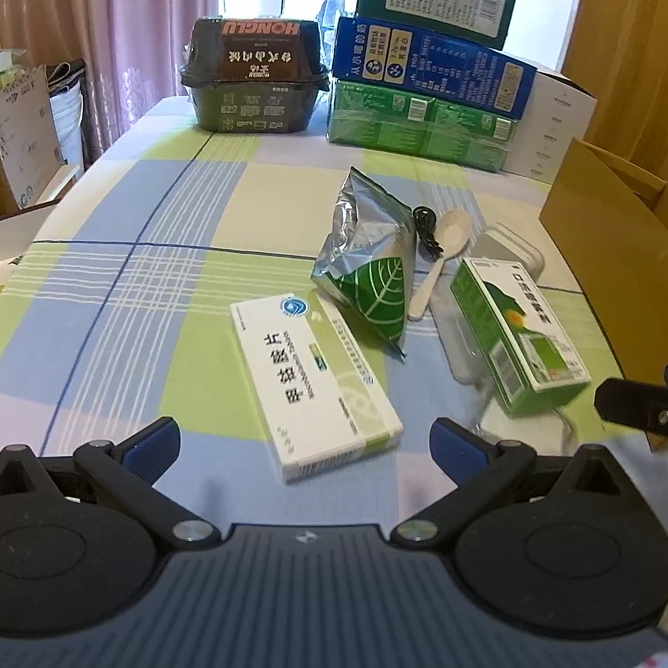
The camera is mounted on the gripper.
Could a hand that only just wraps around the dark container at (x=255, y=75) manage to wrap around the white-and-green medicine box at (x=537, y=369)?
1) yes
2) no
1
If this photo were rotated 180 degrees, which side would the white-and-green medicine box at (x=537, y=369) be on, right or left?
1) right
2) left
2
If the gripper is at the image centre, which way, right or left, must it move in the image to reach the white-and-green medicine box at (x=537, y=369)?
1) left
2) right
2
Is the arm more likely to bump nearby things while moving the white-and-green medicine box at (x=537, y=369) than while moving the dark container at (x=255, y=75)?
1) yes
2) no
2
